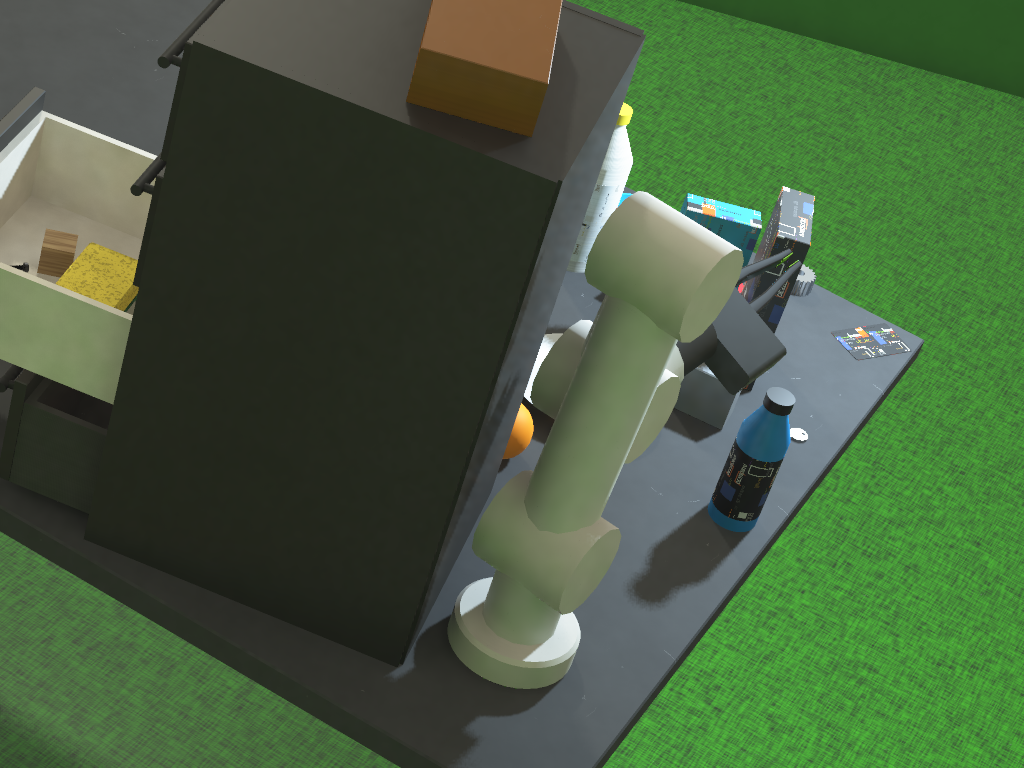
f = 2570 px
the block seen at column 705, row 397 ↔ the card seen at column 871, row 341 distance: 0.3 m.
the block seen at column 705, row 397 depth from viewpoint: 2.8 m.
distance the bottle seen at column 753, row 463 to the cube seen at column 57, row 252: 0.7 m.
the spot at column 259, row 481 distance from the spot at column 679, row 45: 3.3 m.
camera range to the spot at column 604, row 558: 2.3 m.
